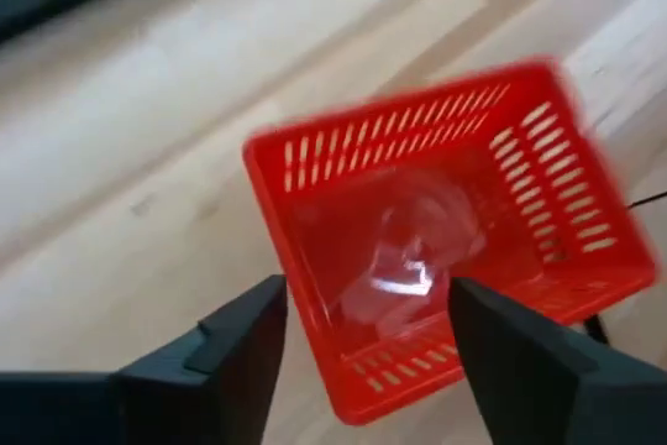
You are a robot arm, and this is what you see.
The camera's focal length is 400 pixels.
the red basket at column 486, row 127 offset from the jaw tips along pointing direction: 5 inches.
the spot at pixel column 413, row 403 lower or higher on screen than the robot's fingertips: Lower.
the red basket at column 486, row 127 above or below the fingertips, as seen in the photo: Above.
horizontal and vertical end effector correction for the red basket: Right by 3 inches / up by 1 inch.
